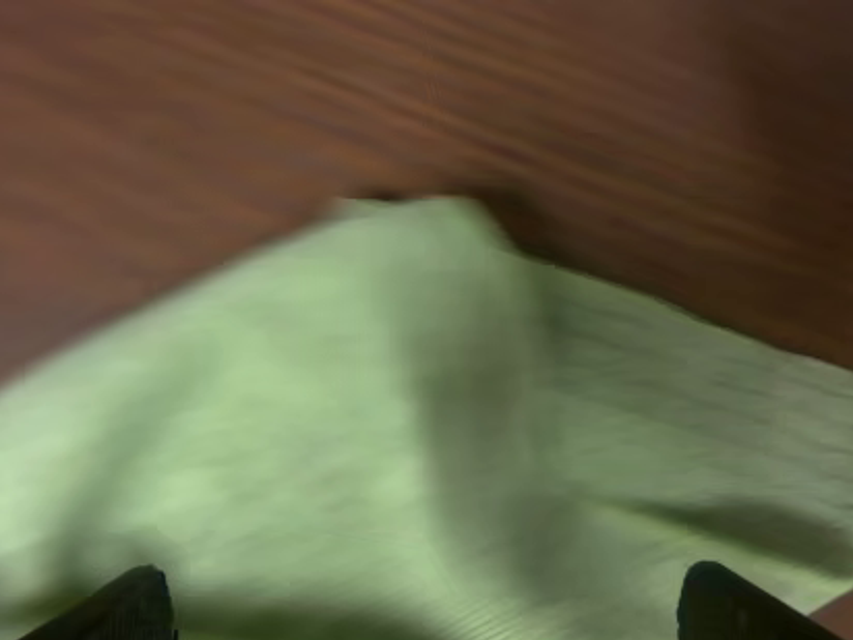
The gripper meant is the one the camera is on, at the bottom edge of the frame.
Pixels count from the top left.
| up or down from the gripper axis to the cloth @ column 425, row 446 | down |
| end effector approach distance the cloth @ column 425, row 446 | 3.9 in |
